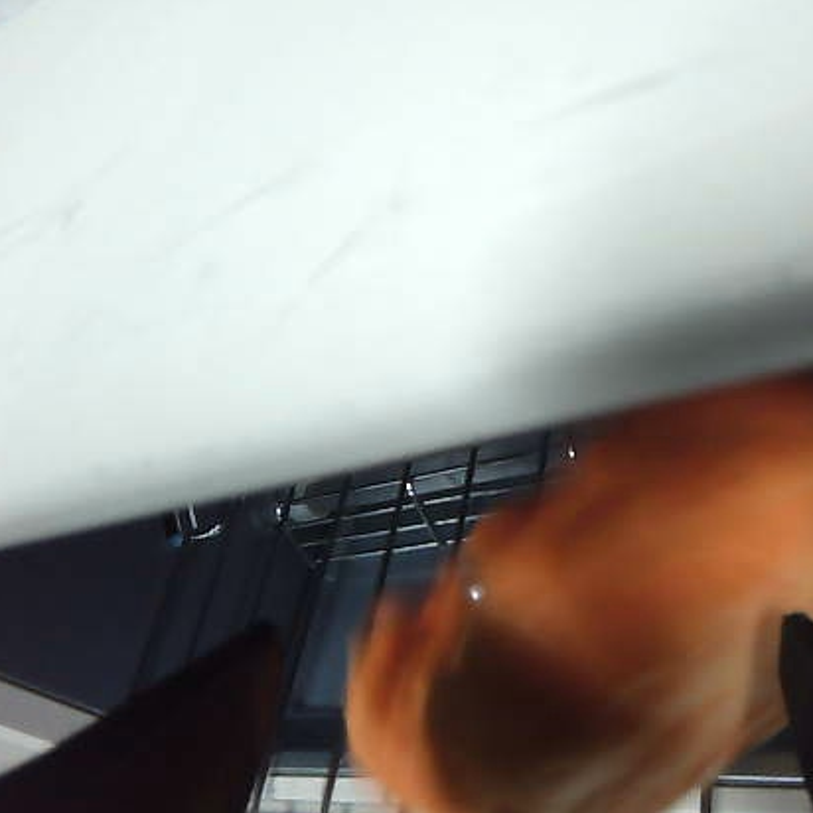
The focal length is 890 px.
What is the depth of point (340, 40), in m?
0.091
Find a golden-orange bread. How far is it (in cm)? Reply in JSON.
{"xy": [581, 667], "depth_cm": 13.2}
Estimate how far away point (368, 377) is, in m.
0.056
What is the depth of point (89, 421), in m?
0.076
